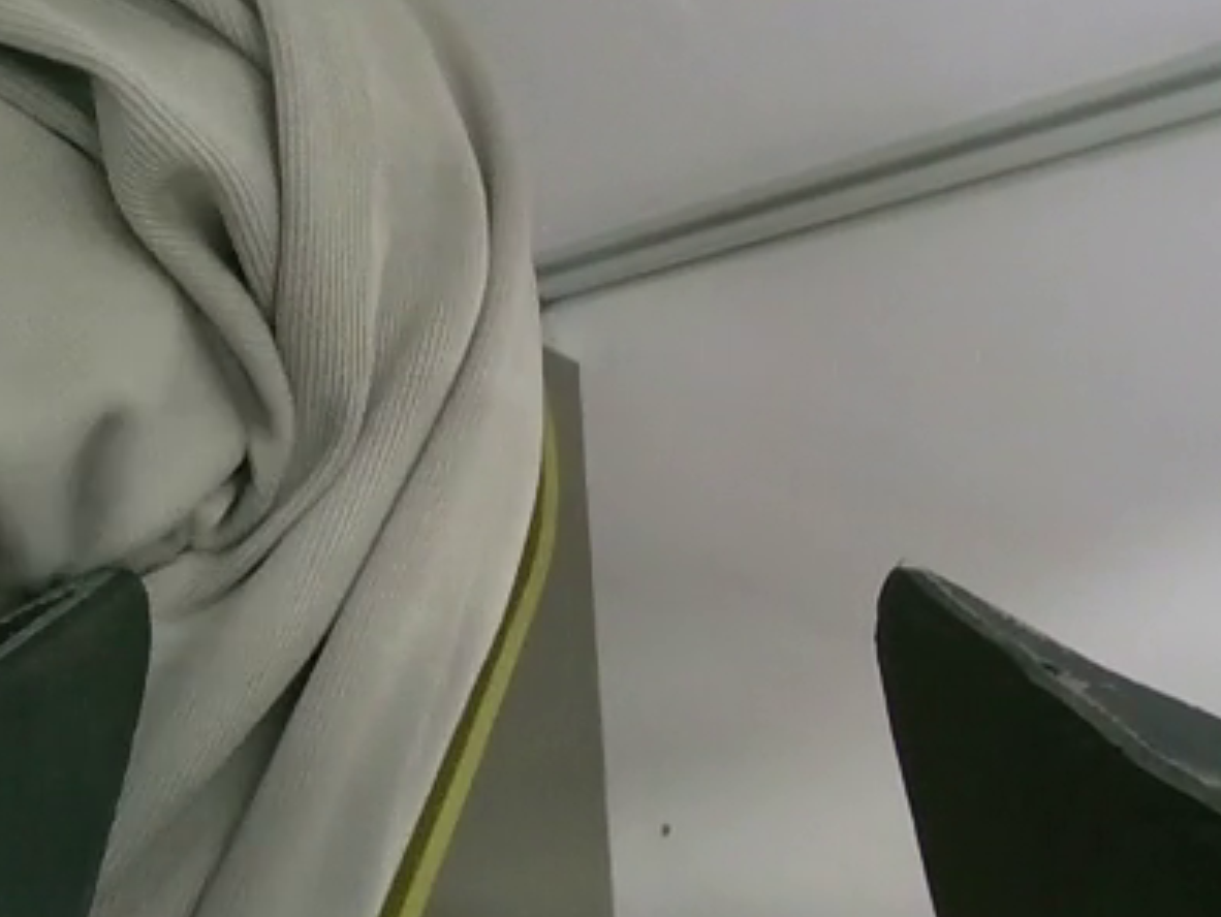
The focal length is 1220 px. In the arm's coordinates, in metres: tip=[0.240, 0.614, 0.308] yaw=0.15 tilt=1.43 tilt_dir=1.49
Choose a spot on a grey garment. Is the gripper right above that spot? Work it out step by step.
Grey garment: pixel (35, 221)
Spot straight below the gripper: (411, 616)
Error right in the picture ≈ -0.057 m
Error up in the picture ≈ 0.030 m
Picture right, in the arm's axes = (cos(yaw), sin(yaw)) = (cos(0.15), sin(0.15)) = (0.989, 0.149)
Picture up, in the arm's axes = (-sin(yaw), cos(yaw)) = (-0.149, 0.989)
Move = error right · picture right + error up · picture up = -0.057 · (0.989, 0.149) + 0.030 · (-0.149, 0.989) = (-0.061, 0.021) m
Goal = tip + move = (0.240, 0.614) + (-0.061, 0.021) = (0.179, 0.635) m
Length of the move = √((-0.061)² + 0.021²) = 0.065 m
Lined up (within 0.02 m)? 0.065 ≥ 0.02, so no
